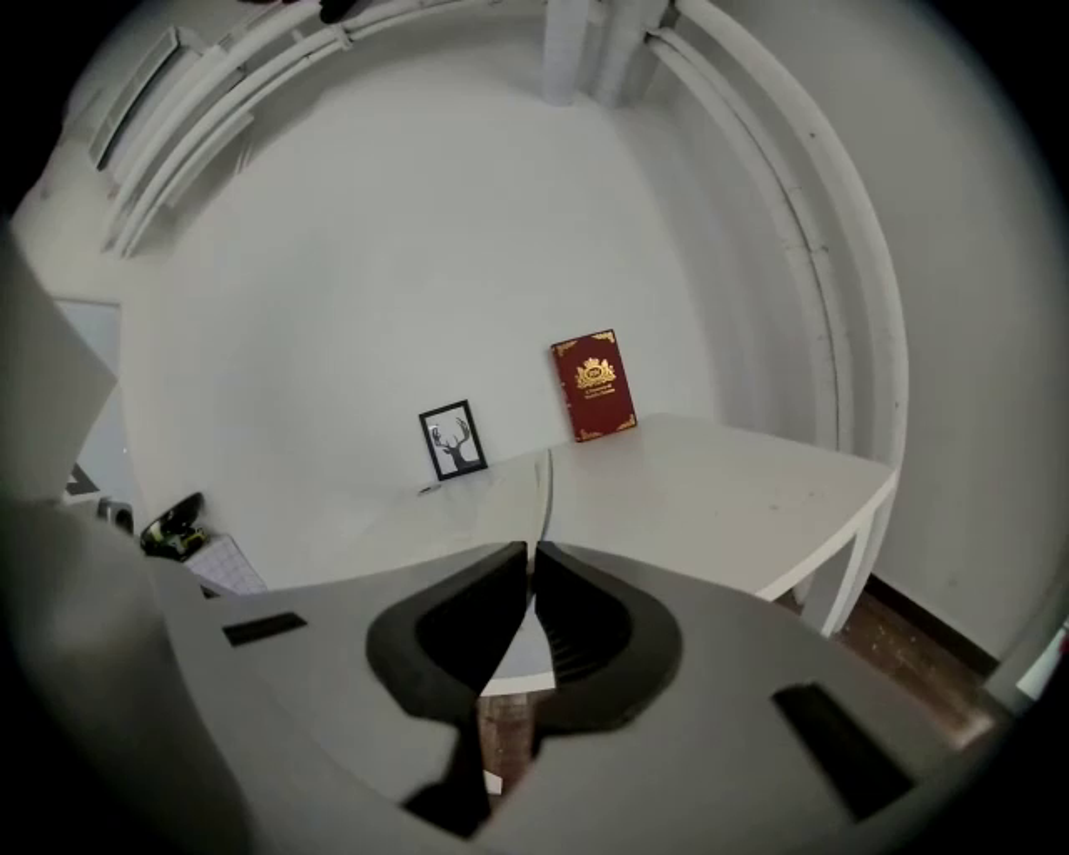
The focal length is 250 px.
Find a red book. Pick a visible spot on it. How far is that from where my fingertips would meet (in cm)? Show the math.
Where the fingertips would meet: at (518, 543), depth ~ 10.7 cm
Red book: at (588, 363), depth ~ 64.2 cm
Forward = object depth - fingertip depth = 64.2 - 10.7 = 53.5 cm
Right of the fingertips ~ 14.9 cm
Down from the fingertips ~ -21.4 cm
Total distance = sqrt(forward**2 + right**2 + down**2) = sqrt(53.5**2 + 14.9**2 + (-21.4)**2) = 59.5 cm
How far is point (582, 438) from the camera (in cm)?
66.8
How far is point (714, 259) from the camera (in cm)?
63.6
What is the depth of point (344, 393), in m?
0.668
